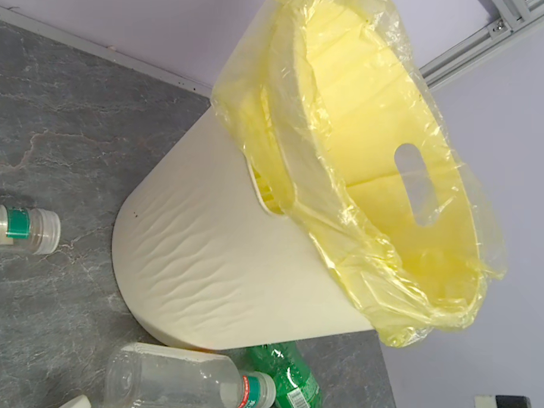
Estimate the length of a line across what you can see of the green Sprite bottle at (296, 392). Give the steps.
Physical span ≈ 5.9 cm
Opposite edges: (275, 404), (316, 381)
Apparent span = sqrt((316 - 275)^2 + (404 - 381)^2) = 47 px
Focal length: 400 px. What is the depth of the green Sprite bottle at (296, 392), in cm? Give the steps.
Distance from the camera = focal length * physical span / apparent span = 400 * 5.9 / 47 = 50.2 cm
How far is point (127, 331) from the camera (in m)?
0.442
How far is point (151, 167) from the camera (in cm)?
54.0
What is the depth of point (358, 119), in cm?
45.8
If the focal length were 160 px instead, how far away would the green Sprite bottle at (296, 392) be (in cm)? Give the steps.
Distance from the camera = focal length * physical span / apparent span = 160 * 5.9 / 47 = 20.1 cm
